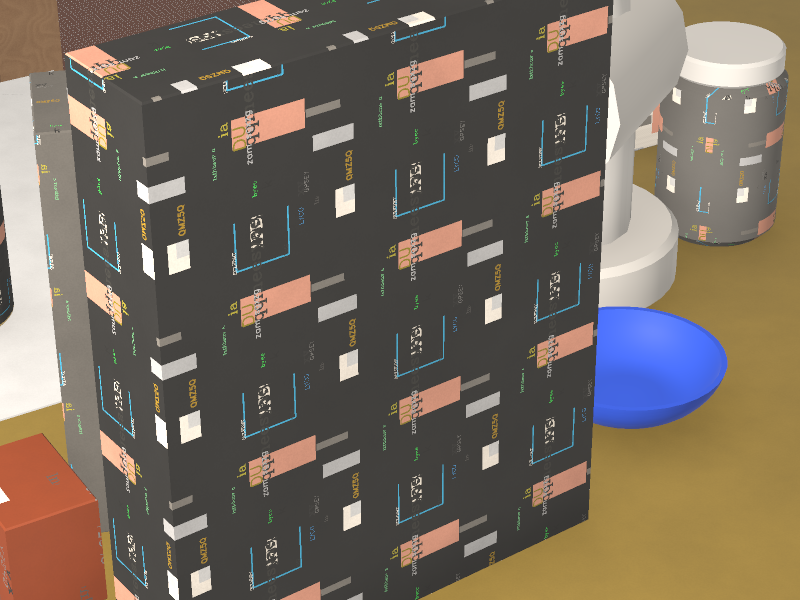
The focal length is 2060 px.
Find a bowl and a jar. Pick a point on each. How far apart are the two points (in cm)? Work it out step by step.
Bowl: at (652, 367), depth ≈ 110.5 cm
Jar: at (724, 134), depth ≈ 119.0 cm
Difference across the image ≈ 14.2 cm
Depth difference = 119.0 - 110.5 = 8.5 cm
Distance = √(difference across the image² + depth difference²) = √(14.2² + 8.5²) = 16.5 cm
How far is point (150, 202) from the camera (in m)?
0.758
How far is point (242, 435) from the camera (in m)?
0.834
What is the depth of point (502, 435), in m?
0.931
